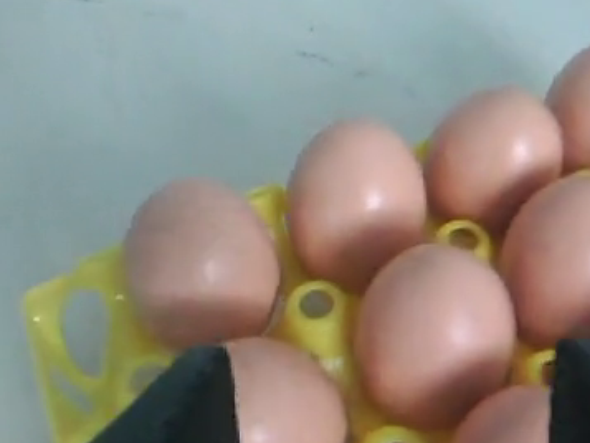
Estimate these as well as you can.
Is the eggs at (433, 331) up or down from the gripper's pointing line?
down

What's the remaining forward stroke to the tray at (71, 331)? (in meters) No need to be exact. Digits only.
0.13

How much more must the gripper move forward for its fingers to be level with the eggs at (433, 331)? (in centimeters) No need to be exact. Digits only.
7

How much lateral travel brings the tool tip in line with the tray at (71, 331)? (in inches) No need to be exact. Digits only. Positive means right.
-4

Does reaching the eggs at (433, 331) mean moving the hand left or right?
right

